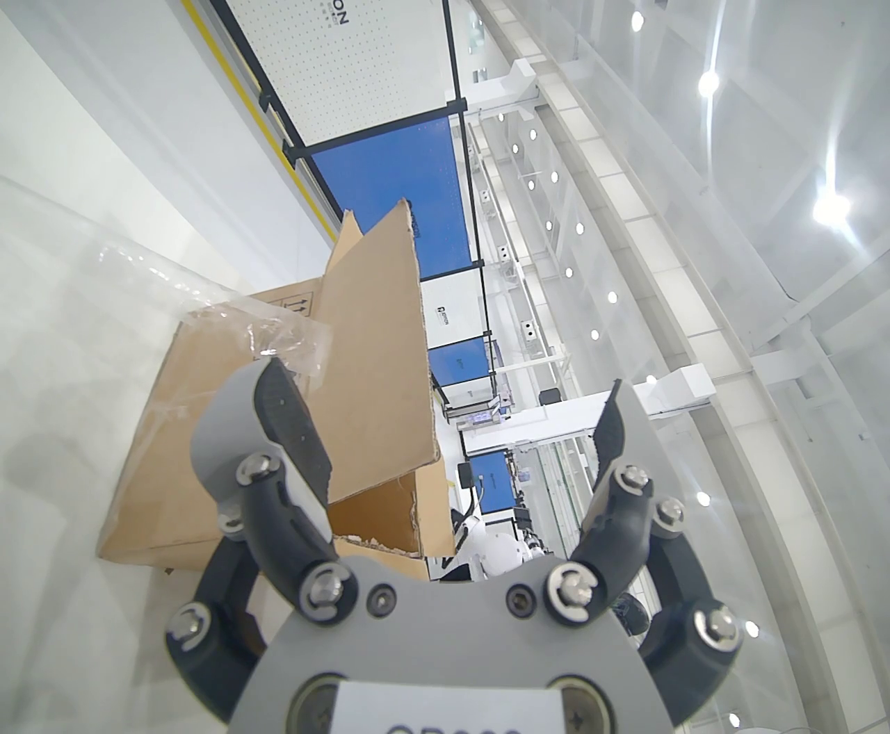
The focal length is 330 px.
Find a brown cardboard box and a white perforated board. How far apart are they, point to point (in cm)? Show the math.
Brown cardboard box: at (372, 404), depth ≈ 21.9 cm
White perforated board: at (344, 67), depth ≈ 171.0 cm
Gap across the image ≈ 173.2 cm
Depth gap = 171.0 - 21.9 = 149.1 cm
Straight-line distance = √(gap across the image² + depth gap²) = √(173.2² + 149.1²) = 228.5 cm
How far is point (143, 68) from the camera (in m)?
1.057
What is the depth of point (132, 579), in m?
0.234
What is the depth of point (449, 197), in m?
2.536
